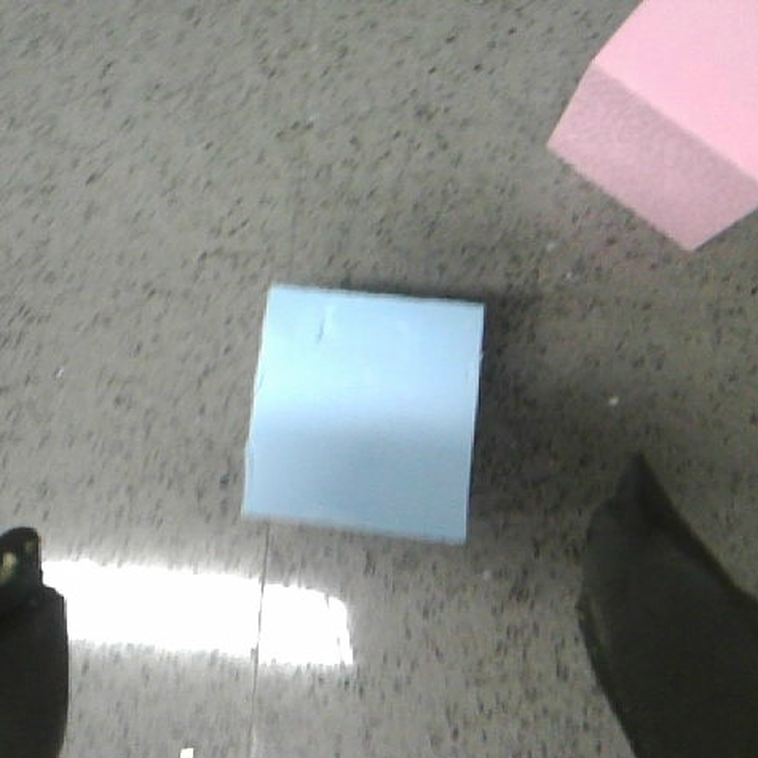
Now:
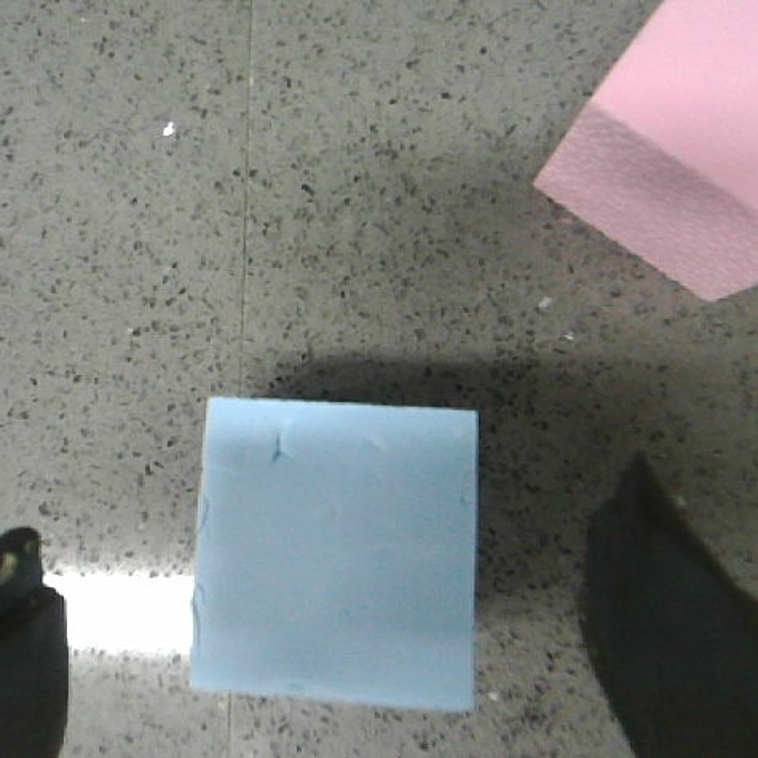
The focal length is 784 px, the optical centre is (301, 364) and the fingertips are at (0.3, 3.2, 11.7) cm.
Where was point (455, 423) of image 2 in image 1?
[466, 315]
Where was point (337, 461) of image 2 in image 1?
[369, 341]
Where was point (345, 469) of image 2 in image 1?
[374, 349]
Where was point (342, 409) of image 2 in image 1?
[375, 301]
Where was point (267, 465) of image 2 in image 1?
[312, 343]
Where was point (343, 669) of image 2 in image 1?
[364, 504]
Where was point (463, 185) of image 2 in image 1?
[487, 144]
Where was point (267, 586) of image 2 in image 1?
[306, 439]
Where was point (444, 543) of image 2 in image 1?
[451, 409]
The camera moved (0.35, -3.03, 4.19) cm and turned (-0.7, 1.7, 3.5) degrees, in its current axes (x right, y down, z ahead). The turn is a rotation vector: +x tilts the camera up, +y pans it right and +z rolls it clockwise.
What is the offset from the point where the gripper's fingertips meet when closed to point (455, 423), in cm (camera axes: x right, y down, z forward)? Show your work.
Match in image 1: (466, 315)
Lens distortion: small
Corrected for the turn = (466, 315) rotated by (0.7, -1.7, -3.5) degrees = (438, 296)
Parallax in y = 296 - 423 = -127 px
Pixels from centre = 296 - 364 = -68 px
Depth = (focal length * move down - pixels from centre * move ahead) / parallax = (784 * (-3.03) - (-68) * 4.19) / (-127) = (-2375.52 - (-284.92)) / (-127) = -2090.6 / (-127) = 16.5 cm
Right of the camera = (x - centre x) * depth / focal length = (455 - 301) * 16.5 / 784 = 3.2 cm
Down from the camera = (y - centre y) * depth / focal length = (423 - 364) * 16.5 / 784 = 1.2 cm
Offset = (right, down, depth) - fingertips = (3.2, 1.2, 16.5) - (0.3, 3.2, 11.7) = (2.9, -2.0, 4.8) cm
Would the fingertips close on that exact spot? no
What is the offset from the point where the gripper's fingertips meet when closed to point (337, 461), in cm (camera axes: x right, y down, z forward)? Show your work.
Match in image 1: (369, 341)
Lens distortion: small
Corrected for the turn = (369, 341) rotated by (0.7, -1.7, -3.5) degrees = (344, 328)
Parallax in y = 328 - 461 = -133 px
Pixels from centre = 328 - 364 = -36 px
Depth = (focal length * move down - pixels from centre * move ahead) / parallax = (784 * (-3.03) - (-36) * 4.19) / (-133) = (-2375.52 - (-150.84)) / (-133) = -2224.68 / (-133) = 16.7 cm
Right of the camera = (x - centre x) * depth / focal length = (337 - 301) * 16.7 / 784 = 0.8 cm
Down from the camera = (y - centre y) * depth / focal length = (461 - 364) * 16.7 / 784 = 2.1 cm
Offset = (right, down, depth) - fingertips = (0.8, 2.1, 16.7) - (0.3, 3.2, 11.7) = (0.5, -1.1, 5.0) cm
Would the fingertips close on that exact spot? no
